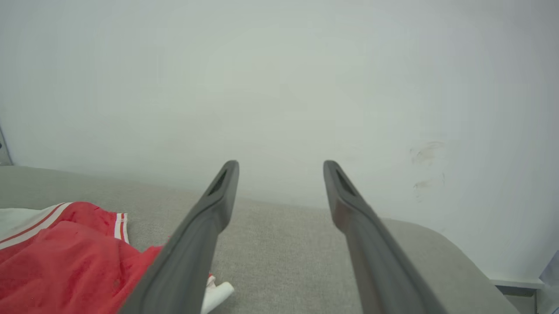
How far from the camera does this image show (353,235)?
2.85 inches

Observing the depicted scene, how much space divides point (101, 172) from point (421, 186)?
1.003 m

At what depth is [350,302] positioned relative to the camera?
0.249 meters

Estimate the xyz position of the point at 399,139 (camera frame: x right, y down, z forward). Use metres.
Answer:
(0.320, -0.041, 0.560)

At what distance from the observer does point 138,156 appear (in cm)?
65.8

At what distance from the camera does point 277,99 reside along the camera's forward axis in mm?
563

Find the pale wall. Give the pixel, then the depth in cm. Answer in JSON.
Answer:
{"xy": [280, 78], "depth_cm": 54.7}

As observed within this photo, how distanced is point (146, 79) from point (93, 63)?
171 mm

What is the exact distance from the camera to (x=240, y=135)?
602 millimetres

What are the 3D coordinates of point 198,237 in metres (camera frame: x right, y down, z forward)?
(-0.027, 0.027, 0.070)

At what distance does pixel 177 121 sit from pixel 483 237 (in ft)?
3.228

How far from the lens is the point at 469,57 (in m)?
0.486

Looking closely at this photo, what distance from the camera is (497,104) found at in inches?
20.00

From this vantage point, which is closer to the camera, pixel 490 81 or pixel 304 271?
pixel 304 271

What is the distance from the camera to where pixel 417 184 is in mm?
591

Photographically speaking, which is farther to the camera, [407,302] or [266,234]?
[266,234]

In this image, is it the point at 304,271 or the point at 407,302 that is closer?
the point at 407,302

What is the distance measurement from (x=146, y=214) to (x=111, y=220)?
0.173 ft
